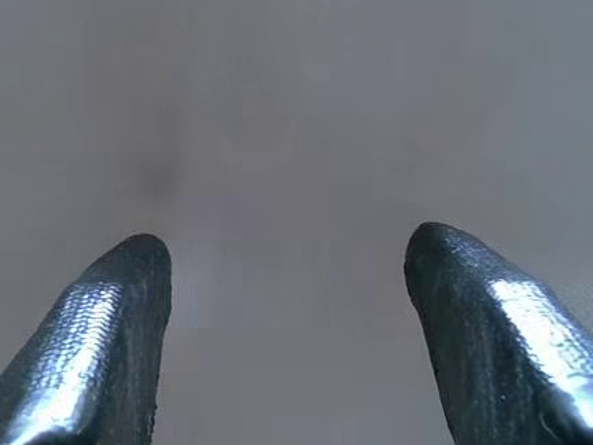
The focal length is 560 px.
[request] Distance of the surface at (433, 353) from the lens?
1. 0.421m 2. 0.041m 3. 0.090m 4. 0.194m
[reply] 3. 0.090m
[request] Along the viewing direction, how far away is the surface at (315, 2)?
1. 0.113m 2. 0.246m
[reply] 1. 0.113m
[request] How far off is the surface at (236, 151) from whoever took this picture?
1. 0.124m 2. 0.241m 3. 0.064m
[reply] 1. 0.124m
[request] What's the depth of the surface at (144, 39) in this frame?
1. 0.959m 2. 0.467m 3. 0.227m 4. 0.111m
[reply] 4. 0.111m
